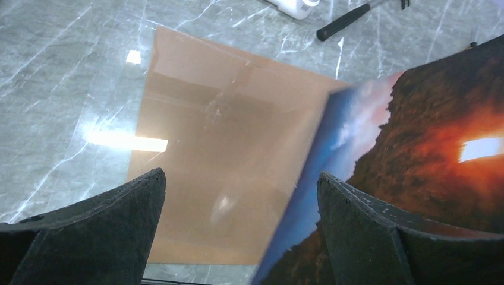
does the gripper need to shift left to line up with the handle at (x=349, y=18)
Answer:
Nope
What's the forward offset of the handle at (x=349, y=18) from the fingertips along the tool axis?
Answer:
About 37.3 centimeters.
